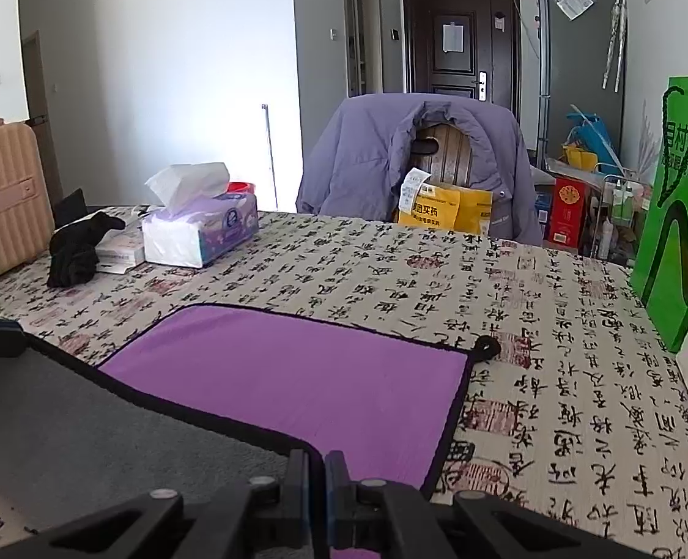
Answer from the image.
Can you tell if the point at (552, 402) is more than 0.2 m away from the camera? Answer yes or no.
Yes.
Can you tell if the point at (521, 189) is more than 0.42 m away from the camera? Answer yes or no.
Yes.
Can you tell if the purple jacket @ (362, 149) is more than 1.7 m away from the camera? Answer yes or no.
No.
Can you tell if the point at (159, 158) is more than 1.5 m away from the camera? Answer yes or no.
Yes.
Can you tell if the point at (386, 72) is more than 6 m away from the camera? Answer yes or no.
No.
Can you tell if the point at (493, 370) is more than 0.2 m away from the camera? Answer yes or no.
Yes.
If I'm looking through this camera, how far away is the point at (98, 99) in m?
3.3
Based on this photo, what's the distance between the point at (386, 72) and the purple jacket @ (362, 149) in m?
3.5
